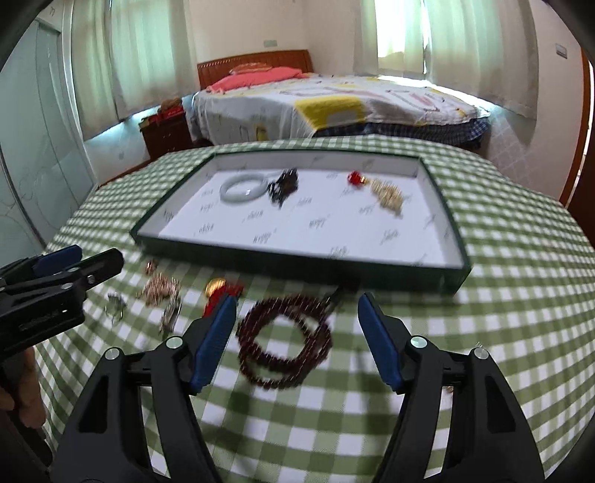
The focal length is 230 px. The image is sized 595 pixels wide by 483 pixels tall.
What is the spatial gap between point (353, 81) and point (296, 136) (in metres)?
1.09

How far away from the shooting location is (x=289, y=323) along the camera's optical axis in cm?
15.9

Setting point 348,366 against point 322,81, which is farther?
point 322,81

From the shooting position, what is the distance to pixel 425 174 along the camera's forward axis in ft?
0.84

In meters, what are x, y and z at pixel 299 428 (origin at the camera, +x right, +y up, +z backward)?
(0.001, -0.112, -0.102)

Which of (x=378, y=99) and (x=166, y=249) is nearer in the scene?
(x=166, y=249)

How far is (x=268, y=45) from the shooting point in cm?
193.5

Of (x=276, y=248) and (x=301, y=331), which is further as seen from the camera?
(x=276, y=248)

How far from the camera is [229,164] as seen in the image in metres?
0.36

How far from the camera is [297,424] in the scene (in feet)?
0.34

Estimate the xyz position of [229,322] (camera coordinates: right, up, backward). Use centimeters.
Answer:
(-3.0, -3.7, -9.4)

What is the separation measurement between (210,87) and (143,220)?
7.176ft

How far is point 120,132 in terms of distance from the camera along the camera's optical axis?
165.4 centimetres

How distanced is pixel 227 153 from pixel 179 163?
0.18 m

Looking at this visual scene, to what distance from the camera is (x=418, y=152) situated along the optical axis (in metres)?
0.42

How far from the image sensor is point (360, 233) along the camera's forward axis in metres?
0.22

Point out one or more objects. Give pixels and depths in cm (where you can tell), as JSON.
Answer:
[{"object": "shallow green-edged tray", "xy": [298, 258], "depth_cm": 16.2}, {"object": "dark cord pendant", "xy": [285, 184]}, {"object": "gold-and-red charm", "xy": [219, 290]}, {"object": "rose-gold chain", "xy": [160, 290]}, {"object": "pale bangle", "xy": [244, 189]}, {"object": "green-and-white checked cloth", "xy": [521, 260]}]

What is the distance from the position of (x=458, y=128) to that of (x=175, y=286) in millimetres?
1327
